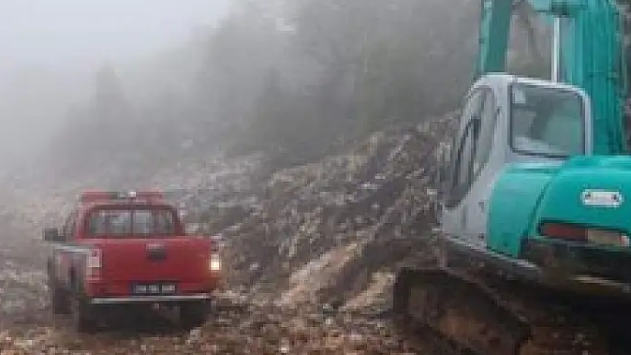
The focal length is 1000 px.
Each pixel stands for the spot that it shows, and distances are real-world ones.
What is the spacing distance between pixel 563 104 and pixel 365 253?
23.6 feet

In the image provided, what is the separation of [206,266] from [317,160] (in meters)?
15.0

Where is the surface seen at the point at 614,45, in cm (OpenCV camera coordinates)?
(286, -127, 953)

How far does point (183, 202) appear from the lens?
28.0 meters

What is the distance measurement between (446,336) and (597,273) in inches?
115

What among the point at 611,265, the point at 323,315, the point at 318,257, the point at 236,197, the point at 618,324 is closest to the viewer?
the point at 611,265

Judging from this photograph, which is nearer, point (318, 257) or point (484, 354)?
point (484, 354)

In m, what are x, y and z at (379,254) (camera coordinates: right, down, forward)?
(1.00, 1.20, 15.64)

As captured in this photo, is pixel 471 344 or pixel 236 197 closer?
pixel 471 344

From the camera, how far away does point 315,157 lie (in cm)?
2863

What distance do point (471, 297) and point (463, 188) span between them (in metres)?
1.27

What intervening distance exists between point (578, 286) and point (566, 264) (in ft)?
0.55

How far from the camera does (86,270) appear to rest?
41.7 ft

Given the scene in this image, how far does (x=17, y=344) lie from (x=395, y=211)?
8.34 m

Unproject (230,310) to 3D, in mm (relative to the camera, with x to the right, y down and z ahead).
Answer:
(-1189, 1869, 14118)

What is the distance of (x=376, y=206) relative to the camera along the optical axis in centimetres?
1907

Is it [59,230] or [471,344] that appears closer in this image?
[471,344]

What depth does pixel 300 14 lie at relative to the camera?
37662 mm

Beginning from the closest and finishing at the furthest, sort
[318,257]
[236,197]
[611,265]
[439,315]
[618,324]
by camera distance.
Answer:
1. [611,265]
2. [618,324]
3. [439,315]
4. [318,257]
5. [236,197]

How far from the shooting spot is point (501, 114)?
903 centimetres

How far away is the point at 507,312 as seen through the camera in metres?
7.88

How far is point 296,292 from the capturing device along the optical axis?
50.9 feet

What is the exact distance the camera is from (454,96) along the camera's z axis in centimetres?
2661
